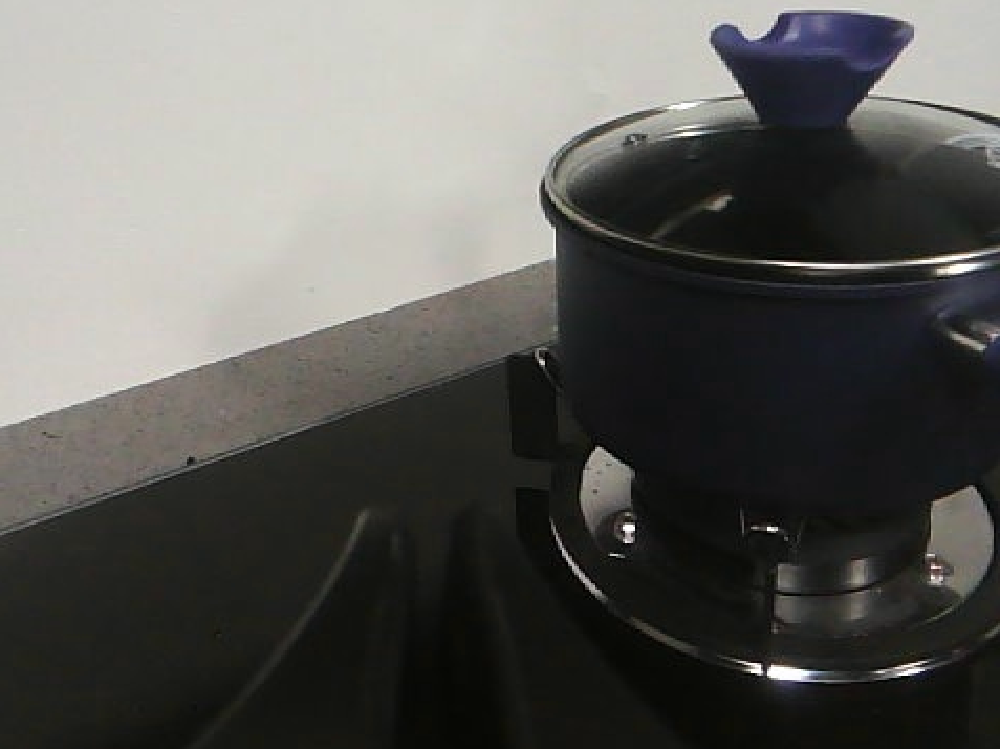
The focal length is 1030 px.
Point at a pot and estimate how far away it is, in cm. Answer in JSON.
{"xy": [812, 322], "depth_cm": 28.0}
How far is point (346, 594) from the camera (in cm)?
9.1
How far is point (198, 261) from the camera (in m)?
0.538
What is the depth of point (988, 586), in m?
0.357
